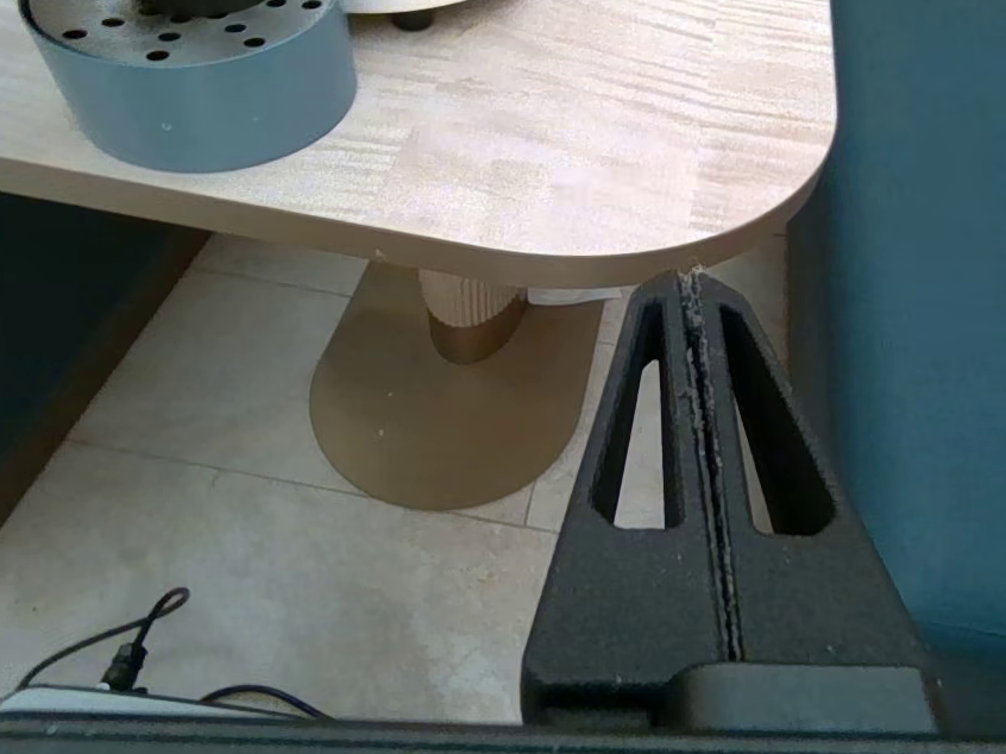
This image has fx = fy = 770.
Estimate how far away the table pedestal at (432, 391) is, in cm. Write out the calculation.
Real span ≈ 39.3 cm
Opposite edges: (316, 371), (577, 417)
Span in pixels = √((577 − 316)² + (417 − 371)²) = 265 px
Depth = focal length × real span / span in pixels = 770 × 39.3 / 265 = 114.2 cm
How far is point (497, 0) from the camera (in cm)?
42.5
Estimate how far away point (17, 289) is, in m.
0.867
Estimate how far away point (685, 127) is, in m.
0.356
